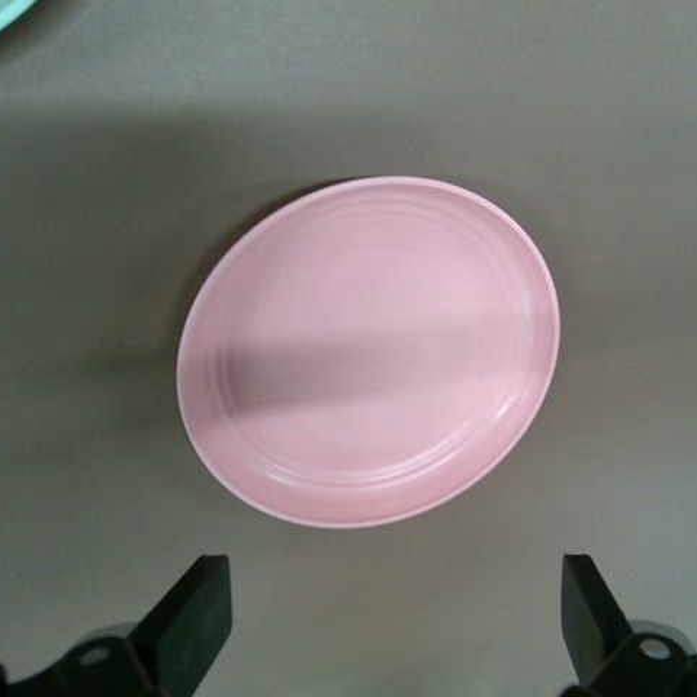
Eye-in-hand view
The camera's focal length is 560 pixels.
<question>how far is the pink plate located at (368,349) off the gripper centerline, left or right, in millimeters? No need to be exact. Use signs: + is right.</question>
<answer>-25</answer>
<question>Forward distance along the tool axis, fingertips to the pink plate located at (368,349), in millimeters? No need to be exact.</question>
<answer>142</answer>
